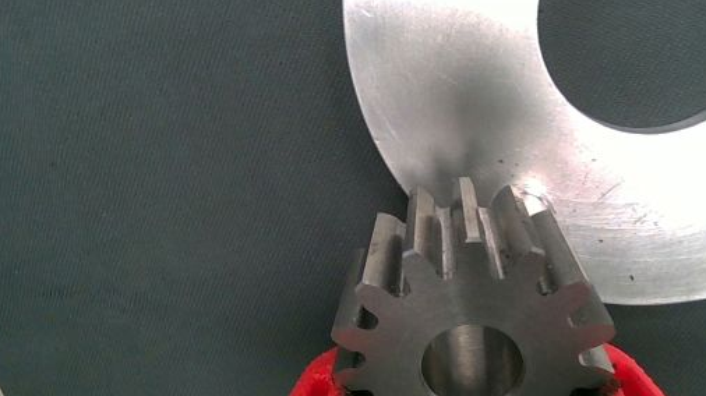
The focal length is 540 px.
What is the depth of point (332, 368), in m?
0.082
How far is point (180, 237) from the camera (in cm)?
15.5
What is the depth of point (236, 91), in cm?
13.8
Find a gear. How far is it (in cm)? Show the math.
Location: (473, 322)
Edges: (356, 390), (580, 267)
Apparent span = sqrt((580 - 356)^2 + (390 - 267)^2) = 256 px
Actual span ≈ 3.8 cm
Depth = focal length * actual span / apparent span = 540 * 3.8 / 256 = 8.0 cm
